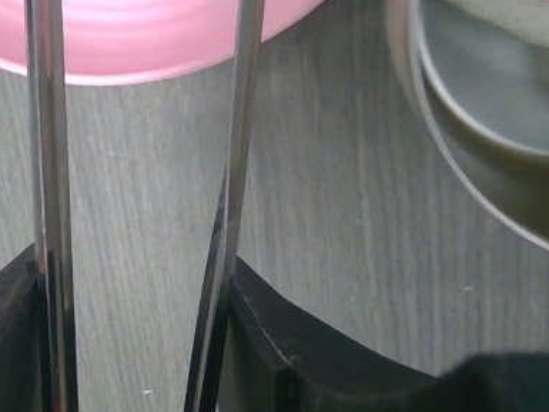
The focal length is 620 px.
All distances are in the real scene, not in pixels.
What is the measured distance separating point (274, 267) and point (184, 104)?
0.067 meters

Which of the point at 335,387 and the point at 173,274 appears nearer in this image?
the point at 335,387

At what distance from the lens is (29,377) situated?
10.1cm

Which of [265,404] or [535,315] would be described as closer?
[265,404]

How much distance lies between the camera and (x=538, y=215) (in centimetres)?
15.9

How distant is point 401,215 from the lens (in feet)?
0.712

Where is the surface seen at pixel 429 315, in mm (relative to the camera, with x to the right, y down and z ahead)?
(52, 38, 229)

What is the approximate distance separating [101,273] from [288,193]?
79 millimetres

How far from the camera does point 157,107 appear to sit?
0.208 meters

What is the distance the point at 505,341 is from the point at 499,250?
34mm

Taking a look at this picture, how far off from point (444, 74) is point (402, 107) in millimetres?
17

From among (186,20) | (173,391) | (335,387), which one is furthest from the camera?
(173,391)

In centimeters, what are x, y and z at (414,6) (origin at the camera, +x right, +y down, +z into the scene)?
(2.7, -4.0, 13.1)

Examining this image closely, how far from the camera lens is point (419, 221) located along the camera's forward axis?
8.56 inches

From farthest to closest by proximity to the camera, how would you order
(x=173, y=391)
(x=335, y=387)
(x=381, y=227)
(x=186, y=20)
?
(x=173, y=391) → (x=381, y=227) → (x=186, y=20) → (x=335, y=387)

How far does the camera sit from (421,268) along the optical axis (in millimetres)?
223

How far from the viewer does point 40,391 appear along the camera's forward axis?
0.366 feet

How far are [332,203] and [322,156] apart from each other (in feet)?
0.056

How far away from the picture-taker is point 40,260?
0.404 ft

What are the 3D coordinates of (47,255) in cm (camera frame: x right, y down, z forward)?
(-4.9, 1.1, 12.6)

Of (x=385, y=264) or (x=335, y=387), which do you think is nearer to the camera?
(x=335, y=387)

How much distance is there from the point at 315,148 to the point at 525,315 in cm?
8.9

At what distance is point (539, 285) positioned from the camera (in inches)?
8.77
